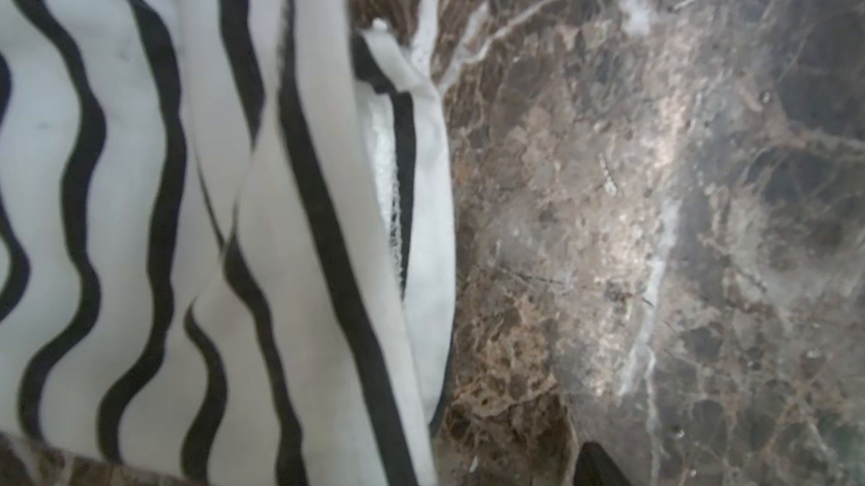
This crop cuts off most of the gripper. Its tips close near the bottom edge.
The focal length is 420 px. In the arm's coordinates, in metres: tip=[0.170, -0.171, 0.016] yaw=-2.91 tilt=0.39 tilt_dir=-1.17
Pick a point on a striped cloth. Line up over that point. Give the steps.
Striped cloth: pixel (163, 205)
Where the gripper would land: (460, 438)
Error right in the image ≈ -0.071 m
Error up in the image ≈ 0.057 m
Image right, in the arm's axes = (cos(yaw), sin(yaw)) = (cos(-2.91), sin(-2.91)) = (-0.973, -0.230)
Image up, in the arm's axes = (-sin(yaw), cos(yaw)) = (0.230, -0.973)
Move = error right * image right + error up * image up = -0.071 * (-0.973, -0.230) + 0.057 * (0.230, -0.973) = (0.082, -0.039) m
Goal = tip + move = (0.170, -0.171) + (0.082, -0.039) = (0.252, -0.210) m
Length of the move = sqrt(0.082^2 + (-0.039)^2) = 0.091 m
Lined up already (within 0.02 m)? 0.091 >= 0.02, so no
